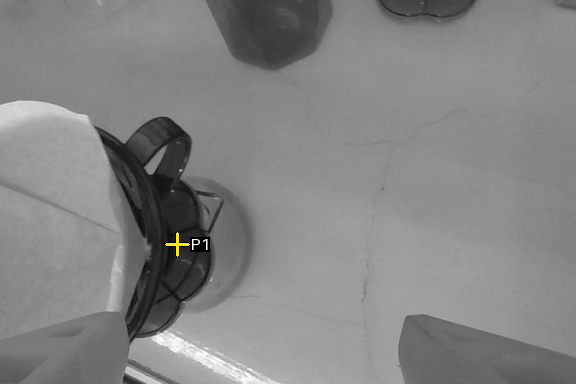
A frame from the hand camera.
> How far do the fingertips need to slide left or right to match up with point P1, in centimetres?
left: 4.8
